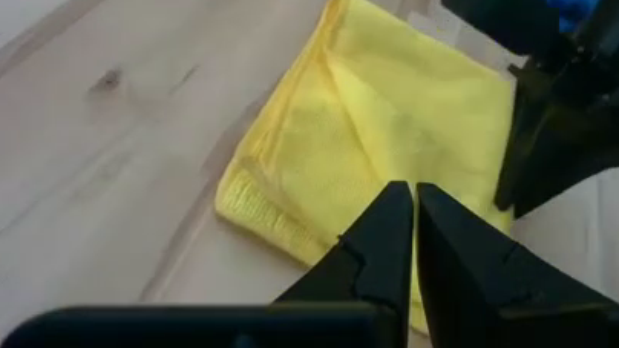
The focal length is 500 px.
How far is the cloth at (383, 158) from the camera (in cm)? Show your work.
True size ≈ 14.2 cm
Edge pixels: (271, 95), (507, 228)
Size in the image = √((507 − 271)² + (228 − 95)²) = 271 px
Distance = focal length × true size / size in the image = 500 × 14.2 / 271 = 26.2 cm
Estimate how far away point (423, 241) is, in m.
0.087
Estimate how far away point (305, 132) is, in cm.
25.0
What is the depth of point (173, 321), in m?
0.035
